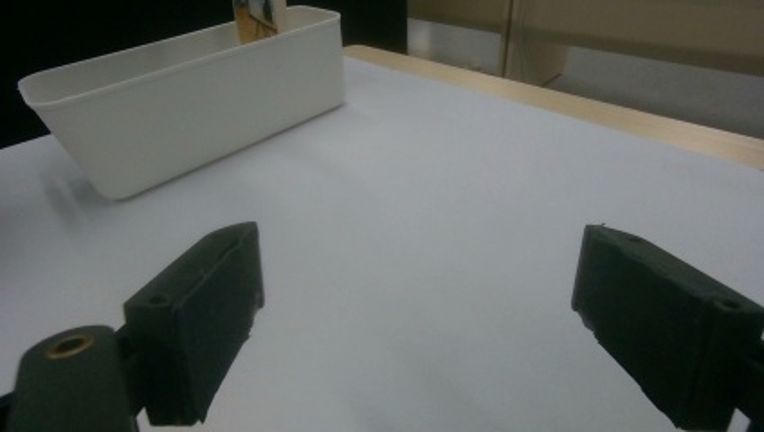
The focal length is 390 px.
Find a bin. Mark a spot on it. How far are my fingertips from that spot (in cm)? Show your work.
Where the fingertips would meet: pixel (412, 239), depth: about 11.2 cm
Bin: pixel (188, 108), depth: about 33.4 cm
Ahead = object depth - fingertip depth = 33.4 - 11.2 = 22.2 cm
Right of the fingertips: about -17.4 cm
Down from the fingertips: about -9.8 cm
Straight-line distance = sqrt(ahead^2 + right^2 + down^2) = sqrt(22.2^2 + (-17.4)^2 + (-9.8)^2) = 29.9 cm
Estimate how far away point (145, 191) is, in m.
0.346
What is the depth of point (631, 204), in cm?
28.1
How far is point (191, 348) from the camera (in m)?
0.065
